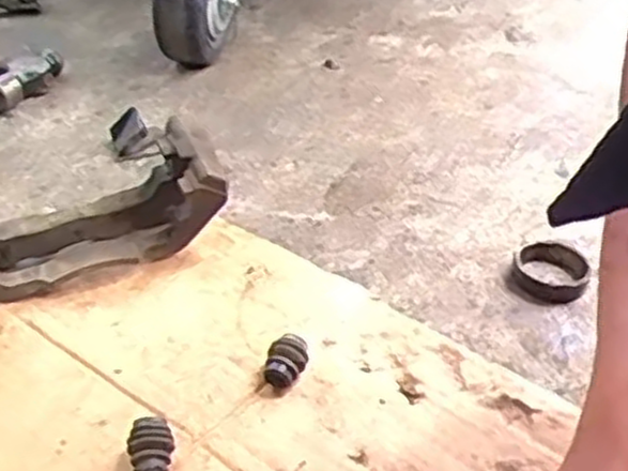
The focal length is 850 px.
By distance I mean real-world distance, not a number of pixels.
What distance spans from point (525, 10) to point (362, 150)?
371 millimetres

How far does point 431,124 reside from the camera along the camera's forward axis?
745 mm

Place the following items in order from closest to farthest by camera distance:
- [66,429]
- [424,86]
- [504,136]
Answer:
[66,429]
[504,136]
[424,86]

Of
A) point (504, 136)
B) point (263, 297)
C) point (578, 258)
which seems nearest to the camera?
point (263, 297)

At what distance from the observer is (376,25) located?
0.92 m

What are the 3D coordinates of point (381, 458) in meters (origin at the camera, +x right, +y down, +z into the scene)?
(0.035, 0.116, 0.440)

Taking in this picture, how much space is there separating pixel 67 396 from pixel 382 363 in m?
0.18

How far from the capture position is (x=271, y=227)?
2.028 ft

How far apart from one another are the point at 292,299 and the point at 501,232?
179mm

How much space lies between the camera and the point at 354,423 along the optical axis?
45.8 cm

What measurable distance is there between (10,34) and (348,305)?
53.3cm

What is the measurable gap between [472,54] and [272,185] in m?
0.31

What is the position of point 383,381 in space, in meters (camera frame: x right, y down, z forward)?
(0.039, 0.083, 0.484)

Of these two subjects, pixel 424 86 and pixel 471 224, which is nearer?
pixel 471 224

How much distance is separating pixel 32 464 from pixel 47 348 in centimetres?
8.3

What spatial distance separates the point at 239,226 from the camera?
612mm

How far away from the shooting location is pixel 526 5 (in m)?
0.97

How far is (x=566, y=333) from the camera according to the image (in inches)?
21.21

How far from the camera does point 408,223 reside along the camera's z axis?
0.63 m

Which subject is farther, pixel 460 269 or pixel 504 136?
pixel 504 136

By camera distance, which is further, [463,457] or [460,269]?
[460,269]

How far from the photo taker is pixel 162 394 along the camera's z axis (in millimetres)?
465

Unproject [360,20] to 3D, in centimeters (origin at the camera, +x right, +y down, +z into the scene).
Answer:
(5.0, -23.3, 92.4)
